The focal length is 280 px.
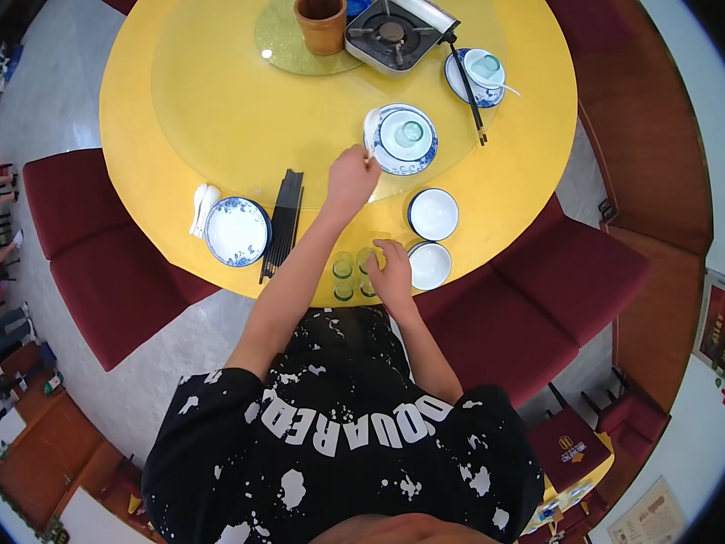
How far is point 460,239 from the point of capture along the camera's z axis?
25.68 inches

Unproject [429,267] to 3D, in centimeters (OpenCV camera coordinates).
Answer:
(15.1, -1.0, 62.6)

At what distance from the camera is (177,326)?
1.509 meters

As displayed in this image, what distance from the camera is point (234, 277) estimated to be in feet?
2.169

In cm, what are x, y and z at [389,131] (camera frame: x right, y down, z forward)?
(5.9, -29.5, 53.7)

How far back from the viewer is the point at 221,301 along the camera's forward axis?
60.07 inches

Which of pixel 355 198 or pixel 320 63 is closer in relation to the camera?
pixel 355 198

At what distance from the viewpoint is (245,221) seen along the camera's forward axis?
23.39 inches

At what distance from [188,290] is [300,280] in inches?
28.50

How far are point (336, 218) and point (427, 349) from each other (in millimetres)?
280

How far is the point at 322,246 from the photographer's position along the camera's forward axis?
41.4 cm

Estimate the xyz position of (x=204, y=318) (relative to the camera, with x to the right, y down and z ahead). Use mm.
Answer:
(-993, 299, 1553)

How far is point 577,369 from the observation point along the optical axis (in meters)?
1.788

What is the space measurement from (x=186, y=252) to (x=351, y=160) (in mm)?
516

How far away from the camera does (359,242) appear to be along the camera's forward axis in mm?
648

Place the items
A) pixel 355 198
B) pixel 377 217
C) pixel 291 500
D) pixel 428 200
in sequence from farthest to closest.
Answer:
pixel 377 217
pixel 428 200
pixel 355 198
pixel 291 500

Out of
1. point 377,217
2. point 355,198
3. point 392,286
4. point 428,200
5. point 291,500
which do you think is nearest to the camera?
point 291,500

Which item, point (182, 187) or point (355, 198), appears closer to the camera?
point (355, 198)

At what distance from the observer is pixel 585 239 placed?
2.661 feet

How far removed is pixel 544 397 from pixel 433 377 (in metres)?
2.213

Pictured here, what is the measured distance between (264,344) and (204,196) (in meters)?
0.438

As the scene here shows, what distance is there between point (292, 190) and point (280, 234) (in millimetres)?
106

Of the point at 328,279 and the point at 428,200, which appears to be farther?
the point at 328,279
